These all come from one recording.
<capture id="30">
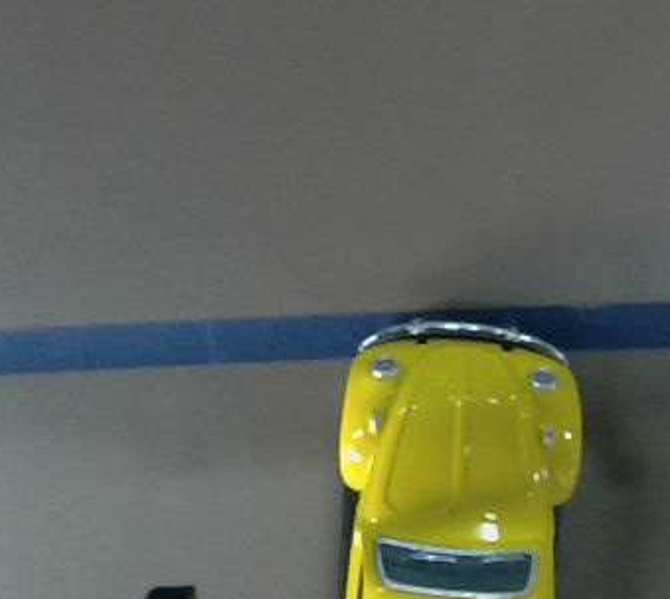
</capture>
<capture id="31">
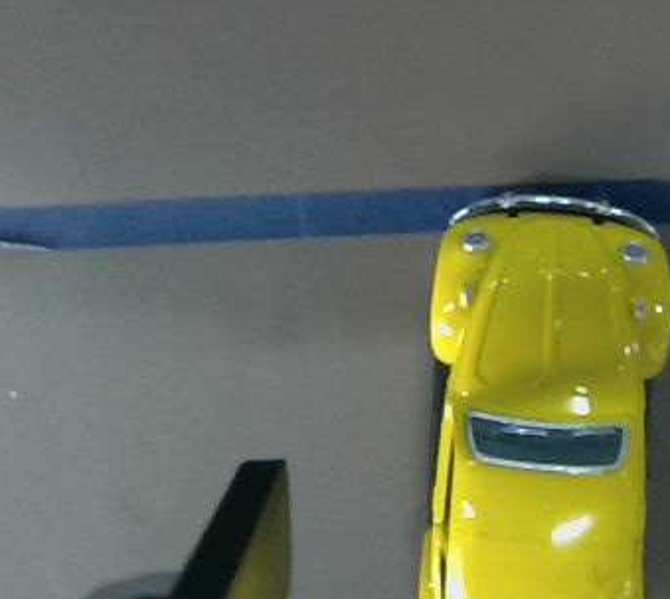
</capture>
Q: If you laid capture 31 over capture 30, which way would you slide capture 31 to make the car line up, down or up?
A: down
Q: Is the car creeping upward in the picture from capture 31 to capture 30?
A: no
